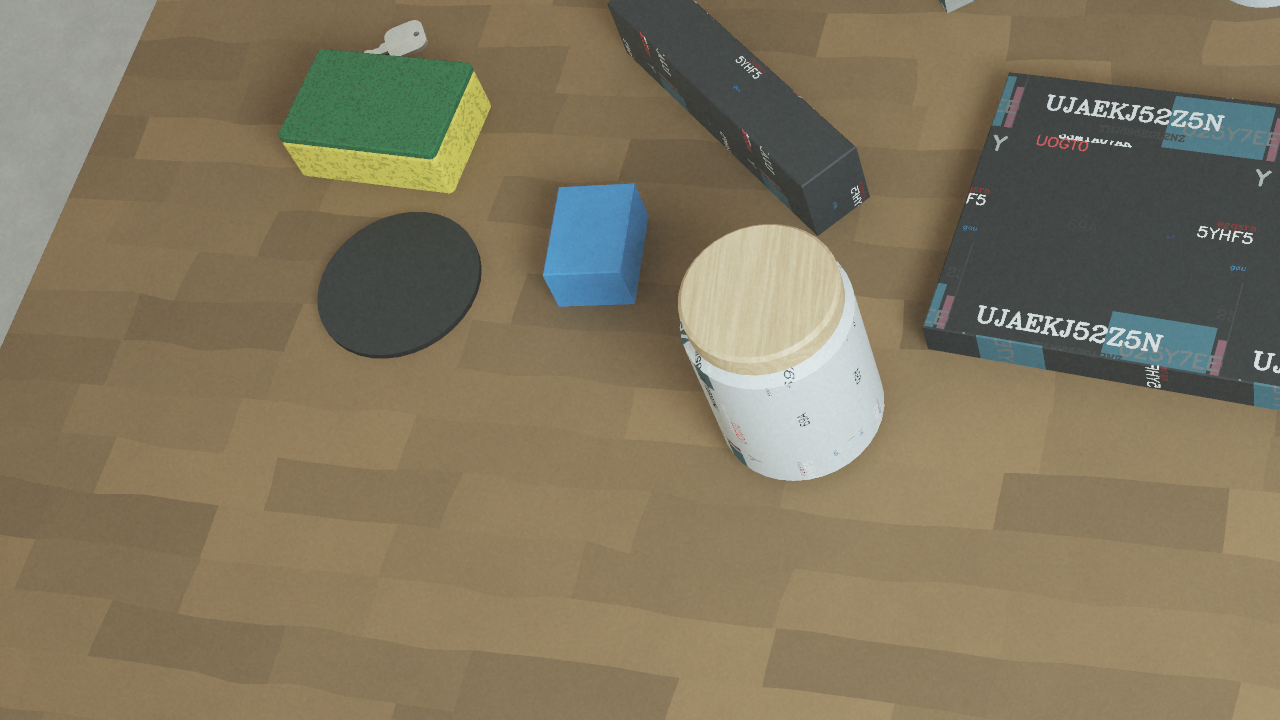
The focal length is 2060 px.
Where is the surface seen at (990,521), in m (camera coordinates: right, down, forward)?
(0.172, 0.079, 1.008)

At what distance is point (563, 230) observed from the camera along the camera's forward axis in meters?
1.13

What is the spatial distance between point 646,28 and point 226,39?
0.31 m

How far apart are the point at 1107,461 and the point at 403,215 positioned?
0.44 metres

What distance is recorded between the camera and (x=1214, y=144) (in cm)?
106.4

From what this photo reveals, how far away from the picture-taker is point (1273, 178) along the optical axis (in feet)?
3.42

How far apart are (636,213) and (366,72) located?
202 mm

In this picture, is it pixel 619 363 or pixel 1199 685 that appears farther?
pixel 619 363

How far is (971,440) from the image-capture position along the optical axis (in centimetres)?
103.4

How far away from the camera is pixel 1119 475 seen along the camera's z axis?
3.293 ft

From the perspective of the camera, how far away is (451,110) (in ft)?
3.90

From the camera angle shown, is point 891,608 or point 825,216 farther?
point 825,216

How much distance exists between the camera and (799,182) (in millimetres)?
1089

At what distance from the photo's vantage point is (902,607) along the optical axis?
99.6 cm

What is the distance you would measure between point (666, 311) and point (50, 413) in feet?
1.21

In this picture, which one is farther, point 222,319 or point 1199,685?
point 222,319

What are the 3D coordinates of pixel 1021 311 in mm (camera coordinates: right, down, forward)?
(193, -24, 1040)
